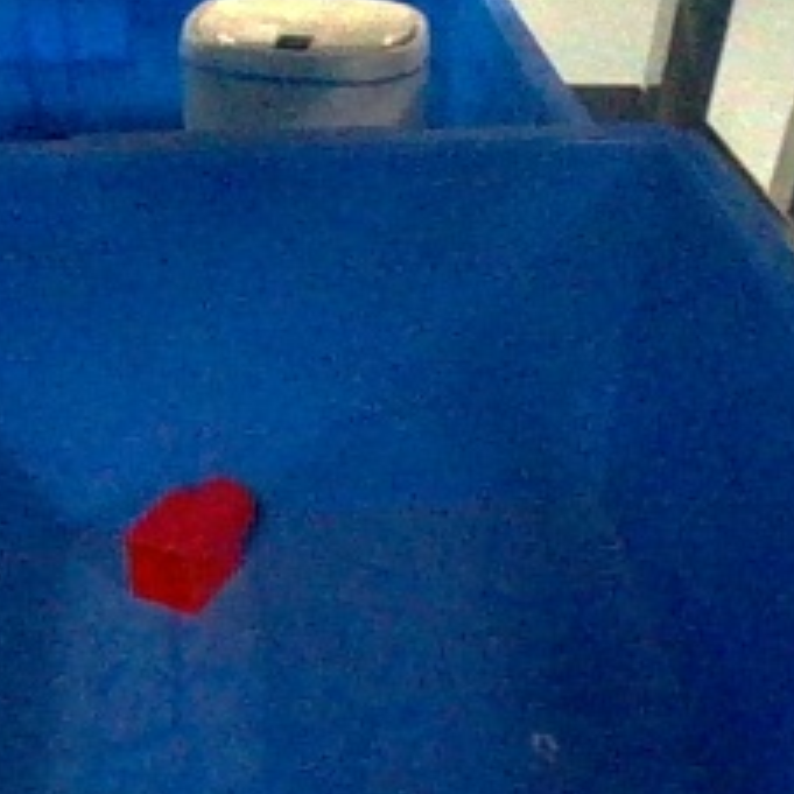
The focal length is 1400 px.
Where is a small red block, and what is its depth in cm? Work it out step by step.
Pixel: (187, 543)
Endpoints: (135, 522), (241, 557)
Size in the image = sqrt((241 - 135)^2 + (557 - 522)^2) = 112 px
Real size ≈ 4.5 cm
Distance = focal length * real size / size in the image = 1400 * 4.5 / 112 = 56.2 cm
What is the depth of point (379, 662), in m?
0.549
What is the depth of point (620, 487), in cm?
60.5
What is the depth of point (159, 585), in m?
0.565
